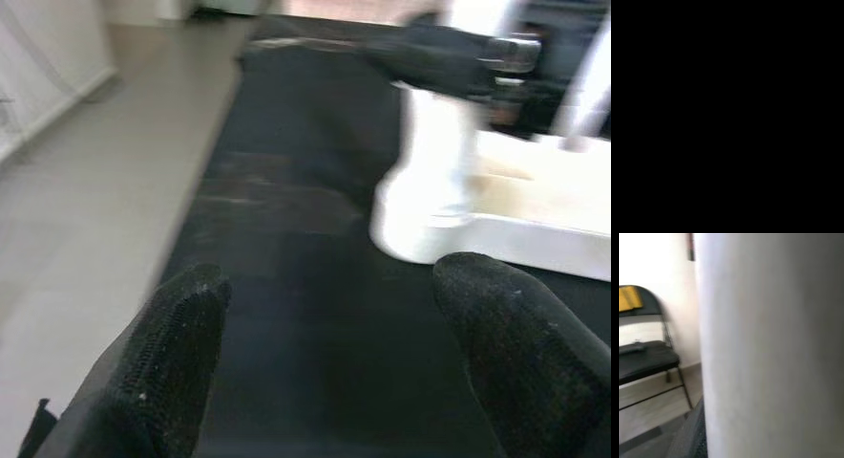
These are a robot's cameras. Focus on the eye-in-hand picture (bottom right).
Prompt: I'd like the distance from the camera to the point at [758, 420]. (Unit: millimeters)
Response: 46 millimeters

Prompt: dist the point at [702, 409] to the leg at [796, 345]? (Unit: millimeters)
Response: 36 millimeters

Prompt: So how far away from us is the leg at [796, 345] in this picture? (Unit: millimeters)
Response: 38 millimeters

Prompt: The point at [702, 409] farther than the point at [800, 311] by? (Unit: millimeters)
Response: 23 millimeters

